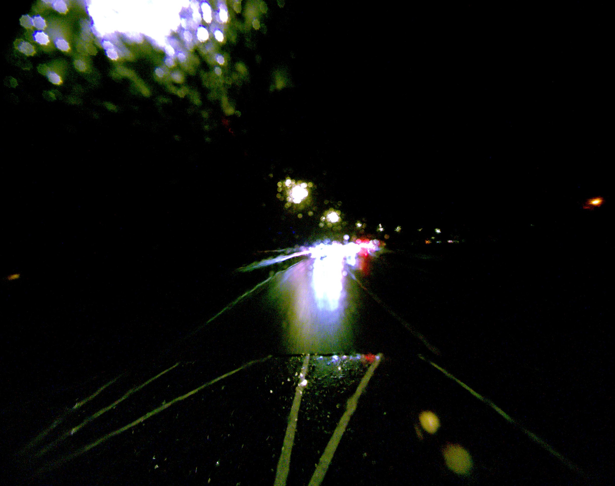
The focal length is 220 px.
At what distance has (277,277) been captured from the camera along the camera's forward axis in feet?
36.4

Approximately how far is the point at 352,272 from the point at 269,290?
549 cm

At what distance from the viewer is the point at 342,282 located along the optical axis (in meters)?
9.06

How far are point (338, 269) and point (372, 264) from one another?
3495 millimetres

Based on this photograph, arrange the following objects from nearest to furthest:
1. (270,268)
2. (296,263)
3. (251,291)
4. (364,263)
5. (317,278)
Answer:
(251,291), (317,278), (270,268), (364,263), (296,263)

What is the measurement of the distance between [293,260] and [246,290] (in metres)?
11.9

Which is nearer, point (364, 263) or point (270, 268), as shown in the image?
point (270, 268)

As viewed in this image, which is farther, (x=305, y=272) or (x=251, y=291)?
(x=305, y=272)

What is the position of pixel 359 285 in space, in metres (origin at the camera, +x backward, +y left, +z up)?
(-8.49, -2.01, -1.58)

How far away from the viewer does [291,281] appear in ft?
32.3

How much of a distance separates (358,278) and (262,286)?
4.43 metres

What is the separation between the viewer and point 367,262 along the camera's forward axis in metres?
17.9

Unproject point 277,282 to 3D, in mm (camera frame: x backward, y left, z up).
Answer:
(-9741, 1386, -1656)

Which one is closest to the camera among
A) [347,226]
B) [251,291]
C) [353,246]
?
[347,226]

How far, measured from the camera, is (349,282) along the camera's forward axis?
29.9 ft

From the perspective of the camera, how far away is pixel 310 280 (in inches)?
401

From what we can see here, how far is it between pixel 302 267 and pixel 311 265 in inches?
51.1

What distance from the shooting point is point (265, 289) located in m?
8.20

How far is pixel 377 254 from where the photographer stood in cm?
2638

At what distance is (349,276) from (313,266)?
17.2 ft

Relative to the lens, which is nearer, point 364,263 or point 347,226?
point 347,226

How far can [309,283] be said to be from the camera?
29.8 ft

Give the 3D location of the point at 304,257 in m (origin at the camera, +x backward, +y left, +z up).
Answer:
(-24.71, 0.53, -1.34)
